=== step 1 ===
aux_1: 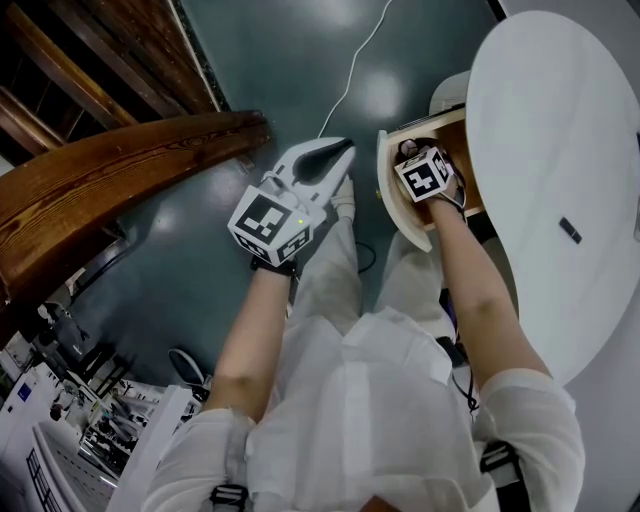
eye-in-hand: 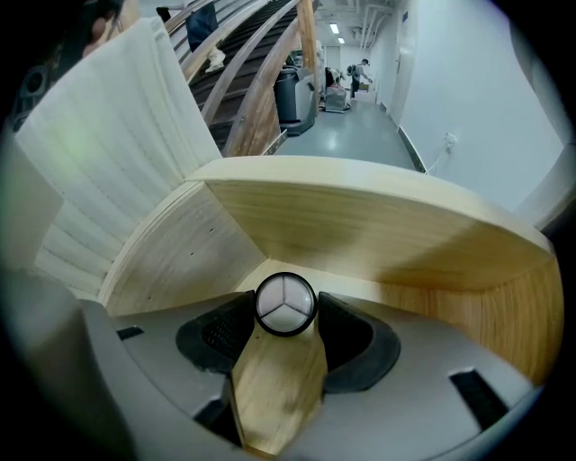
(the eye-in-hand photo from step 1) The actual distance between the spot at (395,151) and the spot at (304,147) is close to 0.96 metres.
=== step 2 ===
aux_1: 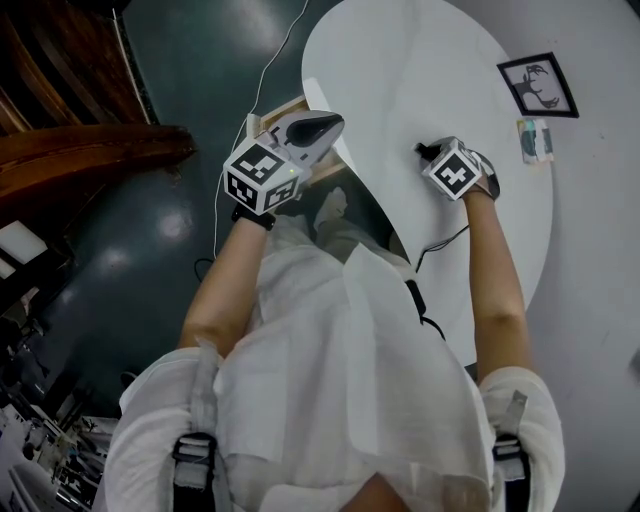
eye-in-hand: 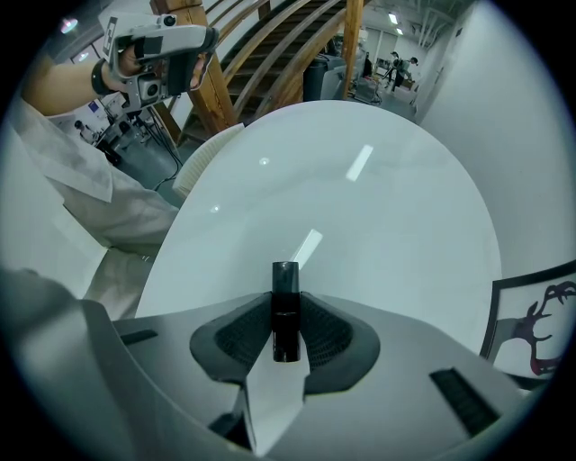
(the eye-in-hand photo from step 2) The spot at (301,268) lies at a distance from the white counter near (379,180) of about 0.14 metres.
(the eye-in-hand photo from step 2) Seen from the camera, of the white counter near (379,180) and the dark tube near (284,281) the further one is the white counter.
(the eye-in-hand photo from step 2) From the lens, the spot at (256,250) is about 0.12 metres away.
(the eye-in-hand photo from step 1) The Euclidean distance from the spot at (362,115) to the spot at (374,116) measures 0.25 metres.
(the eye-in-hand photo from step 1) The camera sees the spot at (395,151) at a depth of 1.08 metres.
